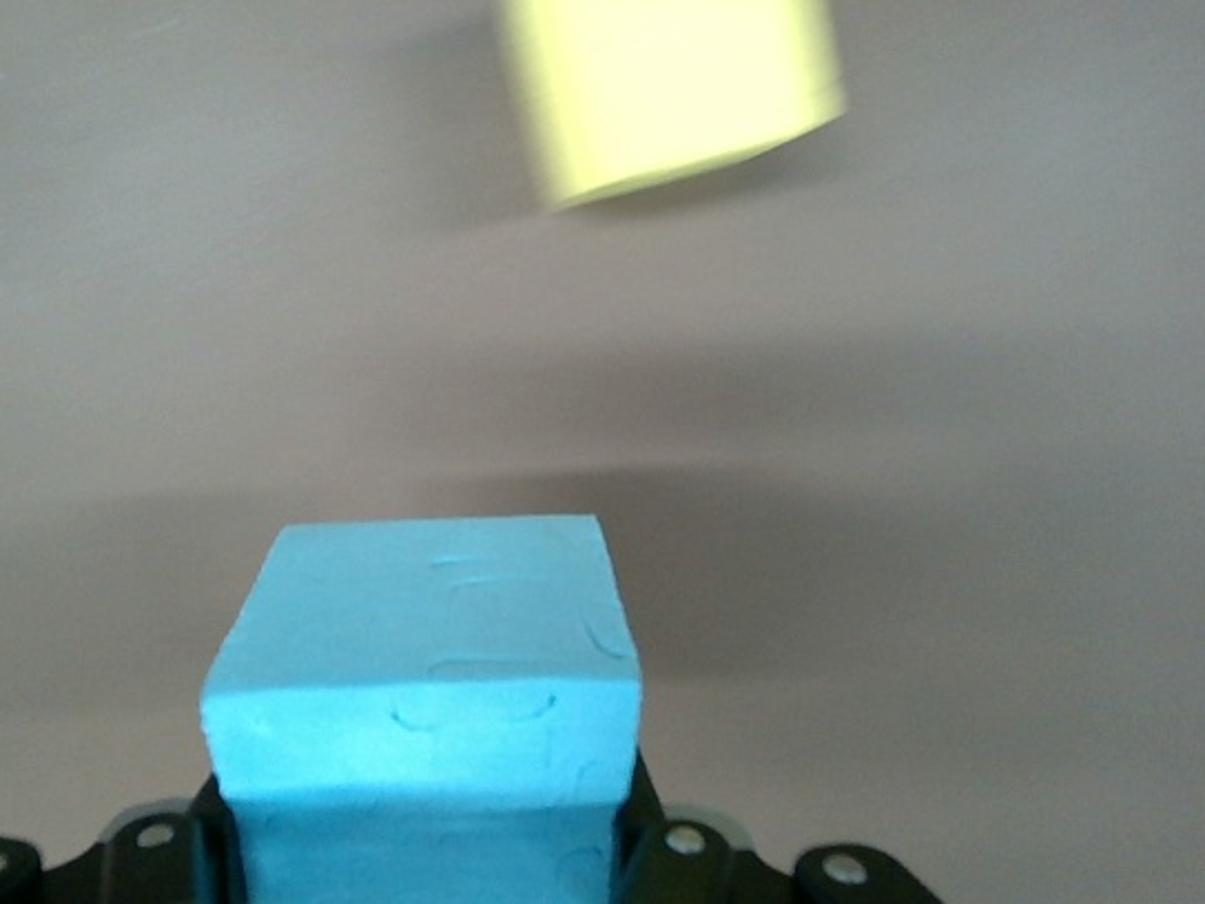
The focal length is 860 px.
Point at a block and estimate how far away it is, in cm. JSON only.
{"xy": [419, 699], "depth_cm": 11.4}
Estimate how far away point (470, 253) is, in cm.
28.4
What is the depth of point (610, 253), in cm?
28.4
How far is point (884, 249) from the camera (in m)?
0.28
